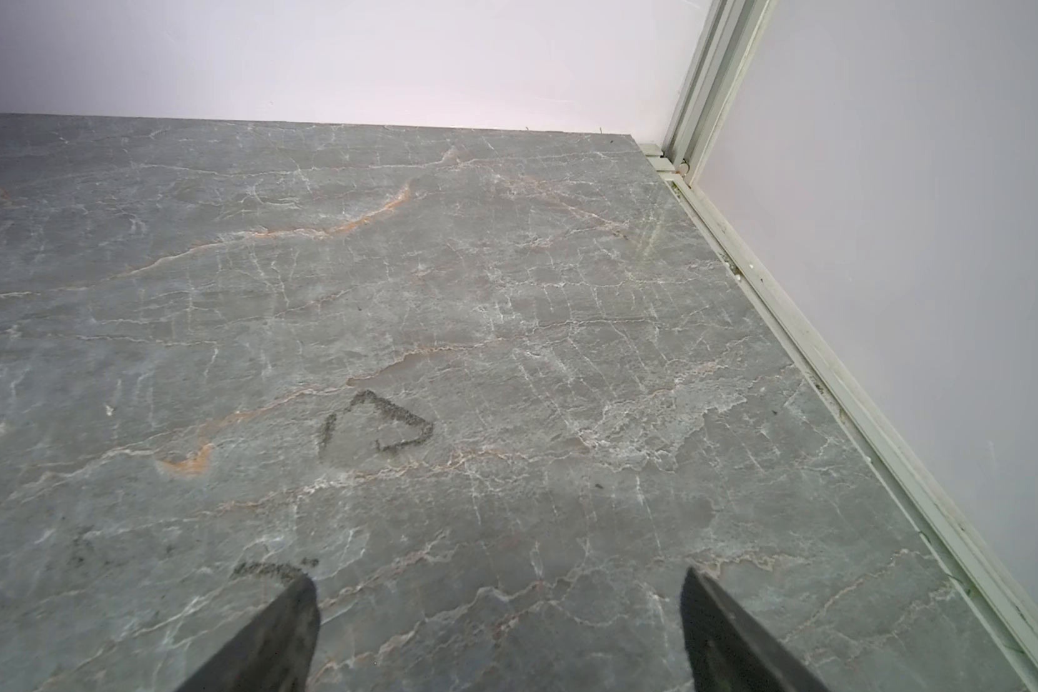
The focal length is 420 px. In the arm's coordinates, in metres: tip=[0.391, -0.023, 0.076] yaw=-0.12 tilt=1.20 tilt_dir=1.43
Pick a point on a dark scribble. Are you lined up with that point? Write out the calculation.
Dark scribble: at (379, 422)
Spot straight below the gripper: (487, 660)
Error right in the picture ≈ -0.051 m
Error up in the picture ≈ 0.084 m
Picture right, in the arm's axes = (cos(yaw), sin(yaw)) = (cos(-0.12), sin(-0.12)) = (0.993, -0.120)
Picture up, in the arm's axes = (-sin(yaw), cos(yaw)) = (0.120, 0.993)
Move = error right * picture right + error up * picture up = -0.051 * (0.993, -0.120) + 0.084 * (0.120, 0.993) = (-0.041, 0.090) m
Goal = tip + move = (0.391, -0.023) + (-0.041, 0.090) = (0.350, 0.067) m
Length of the move = sqrt((-0.041)^2 + 0.090^2) = 0.099 m
Lined up (within 0.02 m)? 0.099 >= 0.02, so no
